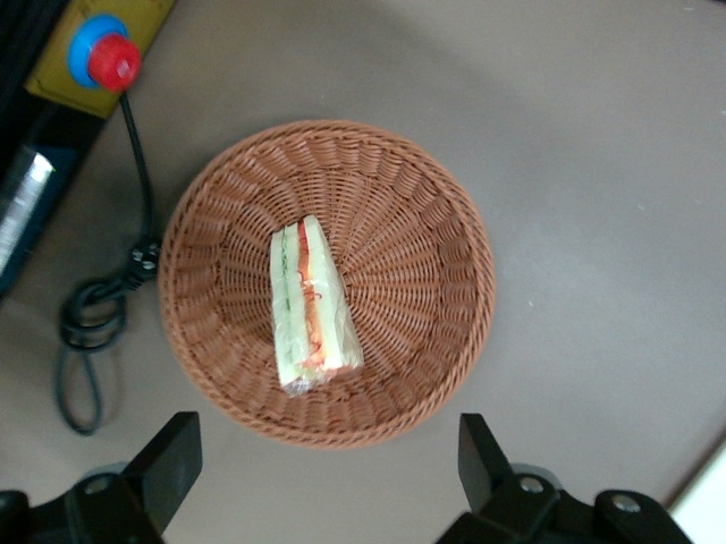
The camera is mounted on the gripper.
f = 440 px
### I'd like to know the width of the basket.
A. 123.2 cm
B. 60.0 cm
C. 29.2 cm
C. 29.2 cm

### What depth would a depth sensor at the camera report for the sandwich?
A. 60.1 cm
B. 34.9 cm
B. 34.9 cm

